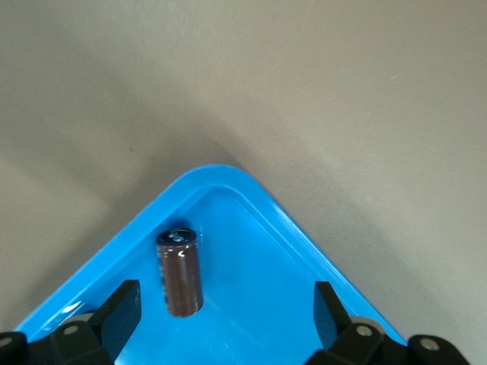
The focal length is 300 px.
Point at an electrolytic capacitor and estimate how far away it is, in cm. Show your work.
Location: (181, 271)
Edges: (174, 229), (187, 316)
Span in pixels = sqrt((187 - 174)^2 + (316 - 229)^2) = 88 px
True span ≈ 6.4 cm
Distance = focal length * true span / span in pixels = 300 * 6.4 / 88 = 21.8 cm
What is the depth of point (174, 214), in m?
0.217
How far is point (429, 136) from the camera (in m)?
0.217
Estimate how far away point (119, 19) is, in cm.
19.0
